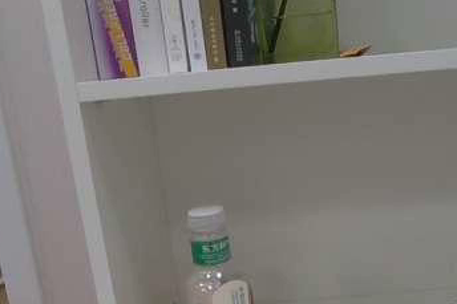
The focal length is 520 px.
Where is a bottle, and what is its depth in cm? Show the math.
Location: (215, 287)
Edges: (186, 288), (243, 279)
Span in pixels = sqrt((243 - 186)**2 + (288 - 279)**2) = 58 px
True span ~ 6.2 cm
Depth = focal length * true span / span in pixels = 520 * 6.2 / 58 = 55.6 cm
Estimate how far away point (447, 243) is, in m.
0.773
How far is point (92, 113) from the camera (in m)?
0.518
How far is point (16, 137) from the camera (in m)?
0.741
